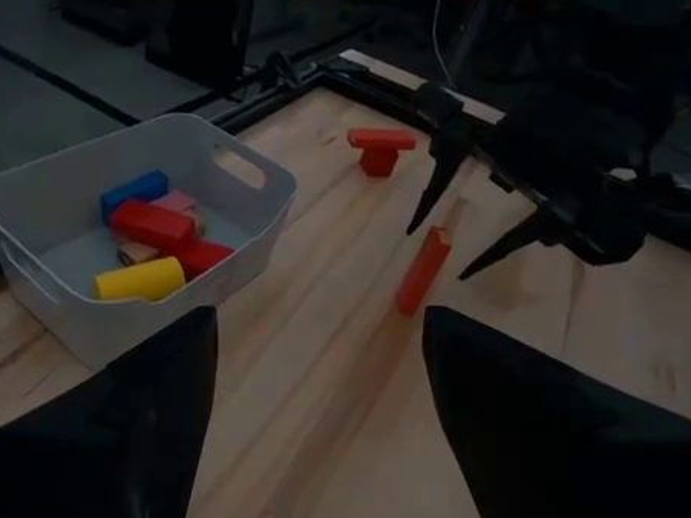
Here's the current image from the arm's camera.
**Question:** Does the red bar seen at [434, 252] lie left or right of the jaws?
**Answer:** right

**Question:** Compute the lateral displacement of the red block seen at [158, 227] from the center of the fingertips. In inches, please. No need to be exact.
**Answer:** 4 in left

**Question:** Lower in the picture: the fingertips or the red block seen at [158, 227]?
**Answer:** the fingertips

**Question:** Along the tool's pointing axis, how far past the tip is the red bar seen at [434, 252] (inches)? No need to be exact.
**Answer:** 10 in

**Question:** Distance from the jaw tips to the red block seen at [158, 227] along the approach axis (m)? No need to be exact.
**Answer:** 0.27 m

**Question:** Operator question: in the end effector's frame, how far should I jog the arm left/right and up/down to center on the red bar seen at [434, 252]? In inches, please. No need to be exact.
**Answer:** 4 in right, 3 in down

